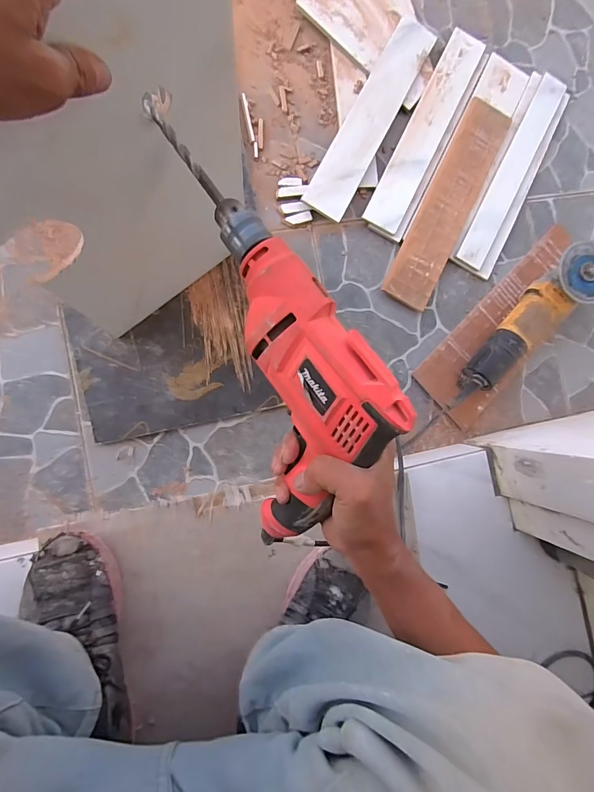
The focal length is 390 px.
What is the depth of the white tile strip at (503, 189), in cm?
69.8
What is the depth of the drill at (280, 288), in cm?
30.3
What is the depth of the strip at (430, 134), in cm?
66.9
